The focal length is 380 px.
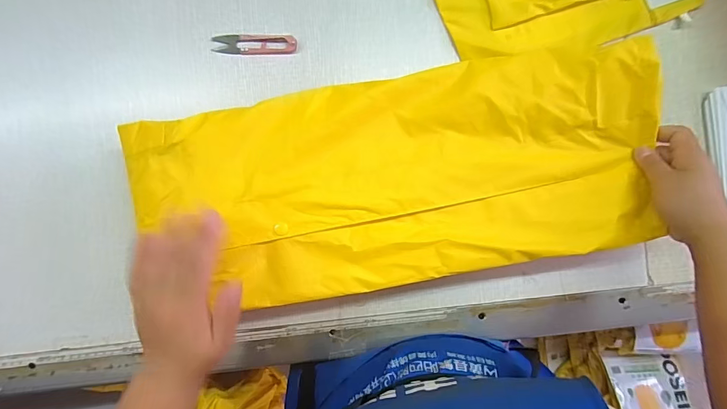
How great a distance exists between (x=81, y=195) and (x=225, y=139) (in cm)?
23.1

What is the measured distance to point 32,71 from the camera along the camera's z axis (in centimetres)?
47.1

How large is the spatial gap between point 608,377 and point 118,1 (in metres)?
1.420

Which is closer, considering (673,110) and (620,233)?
(620,233)

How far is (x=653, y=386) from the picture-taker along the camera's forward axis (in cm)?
110.7

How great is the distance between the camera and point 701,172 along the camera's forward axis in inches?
14.33

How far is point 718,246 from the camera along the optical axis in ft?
1.109

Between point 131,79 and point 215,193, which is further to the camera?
point 131,79

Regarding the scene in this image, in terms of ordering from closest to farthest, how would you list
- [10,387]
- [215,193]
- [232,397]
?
[215,193] → [10,387] → [232,397]

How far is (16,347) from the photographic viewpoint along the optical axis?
1.498 feet

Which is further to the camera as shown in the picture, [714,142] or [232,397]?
[232,397]

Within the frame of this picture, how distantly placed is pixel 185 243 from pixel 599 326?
0.498 m

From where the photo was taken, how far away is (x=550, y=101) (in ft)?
1.306

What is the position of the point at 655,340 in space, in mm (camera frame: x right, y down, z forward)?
(752, 352, 972)

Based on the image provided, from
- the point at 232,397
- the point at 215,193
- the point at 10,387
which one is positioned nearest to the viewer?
the point at 215,193

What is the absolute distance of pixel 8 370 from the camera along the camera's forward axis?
0.467 metres

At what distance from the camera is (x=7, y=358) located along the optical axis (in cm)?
46.0

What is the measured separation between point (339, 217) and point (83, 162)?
1.111 ft

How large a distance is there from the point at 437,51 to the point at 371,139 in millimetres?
169

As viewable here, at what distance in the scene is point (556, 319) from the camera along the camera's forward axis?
0.481 m

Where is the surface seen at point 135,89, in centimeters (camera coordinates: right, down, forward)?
(-28.6, -14.4, 47.2)

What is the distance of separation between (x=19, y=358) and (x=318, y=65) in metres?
0.514

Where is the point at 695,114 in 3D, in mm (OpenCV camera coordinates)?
(428, -116, 486)
